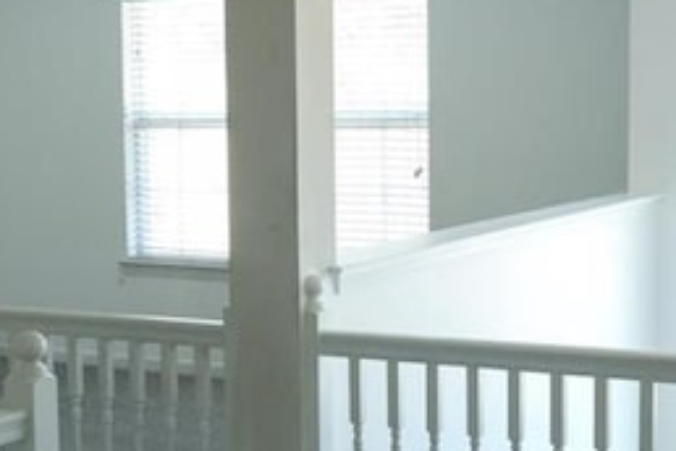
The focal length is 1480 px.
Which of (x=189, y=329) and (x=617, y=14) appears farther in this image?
(x=617, y=14)

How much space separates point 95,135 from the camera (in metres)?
7.95

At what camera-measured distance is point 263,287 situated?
3612mm

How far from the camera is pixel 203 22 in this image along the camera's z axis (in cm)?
765

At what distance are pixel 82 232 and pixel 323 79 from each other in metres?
4.57

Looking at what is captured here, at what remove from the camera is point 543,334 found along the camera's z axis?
531 centimetres

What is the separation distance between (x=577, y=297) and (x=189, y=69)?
2.96 m

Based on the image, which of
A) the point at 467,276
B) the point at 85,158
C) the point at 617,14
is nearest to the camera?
the point at 467,276

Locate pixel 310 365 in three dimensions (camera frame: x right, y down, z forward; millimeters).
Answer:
(-67, 337, 3568)

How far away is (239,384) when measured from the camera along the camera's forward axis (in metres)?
3.66

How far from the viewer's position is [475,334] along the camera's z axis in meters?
4.75

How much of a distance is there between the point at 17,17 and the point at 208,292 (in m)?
1.90

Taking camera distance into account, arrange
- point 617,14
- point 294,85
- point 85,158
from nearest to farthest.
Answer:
1. point 294,85
2. point 617,14
3. point 85,158

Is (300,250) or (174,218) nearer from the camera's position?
(300,250)

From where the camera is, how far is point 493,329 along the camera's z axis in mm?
4875

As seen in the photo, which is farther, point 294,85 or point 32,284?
point 32,284

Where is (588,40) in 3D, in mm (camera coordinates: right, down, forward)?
(1110, -824, 6732)

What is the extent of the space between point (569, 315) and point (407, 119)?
6.52 ft

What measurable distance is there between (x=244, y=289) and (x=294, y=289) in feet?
0.44

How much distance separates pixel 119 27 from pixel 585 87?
100 inches

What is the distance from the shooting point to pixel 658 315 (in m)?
6.29

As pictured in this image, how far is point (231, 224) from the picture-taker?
143 inches

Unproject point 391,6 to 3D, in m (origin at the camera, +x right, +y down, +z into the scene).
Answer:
(0.25, -1.05, 7.18)
